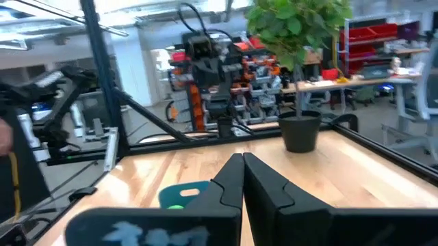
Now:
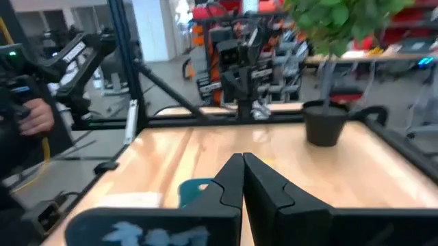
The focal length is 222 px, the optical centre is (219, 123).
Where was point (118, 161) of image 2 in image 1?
[96, 186]
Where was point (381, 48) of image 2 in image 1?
[347, 77]
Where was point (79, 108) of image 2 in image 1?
[57, 141]
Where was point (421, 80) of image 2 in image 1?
[388, 104]
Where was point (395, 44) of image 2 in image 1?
[357, 74]
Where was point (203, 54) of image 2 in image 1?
[184, 95]
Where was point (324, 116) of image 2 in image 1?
[298, 121]
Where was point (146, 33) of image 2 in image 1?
[128, 80]
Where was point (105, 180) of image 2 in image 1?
[82, 204]
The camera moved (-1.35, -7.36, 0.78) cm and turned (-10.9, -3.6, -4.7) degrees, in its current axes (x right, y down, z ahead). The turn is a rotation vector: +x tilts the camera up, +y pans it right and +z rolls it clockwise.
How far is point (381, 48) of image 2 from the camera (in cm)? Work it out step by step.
Same point in image 1: (347, 77)
Lens distortion: small
Without the rotation = (347, 77) rotated by (10.9, 3.6, 4.7) degrees = (380, 40)
Disparity in y = 40 − 48 = -8 px, too small to triangulate
Estimated depth ≈ 219.2 cm
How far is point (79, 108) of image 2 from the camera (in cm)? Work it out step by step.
Same point in image 1: (57, 141)
Lens distortion: small
Without the rotation = (57, 141) rotated by (10.9, 3.6, 4.7) degrees = (77, 86)
Disparity in y = 86 − 108 = -22 px
Pixels from centre = 86 − 123 = -37 px
Depth = (focal length × move down − pixels from centre × move ahead) ÷ disparity = (222 × (-7.36) − (-37) × 0.78) ÷ (-22) = (-1633.92 − (-28.86)) ÷ (-22) = -1605.06 ÷ (-22) = 73.0 cm
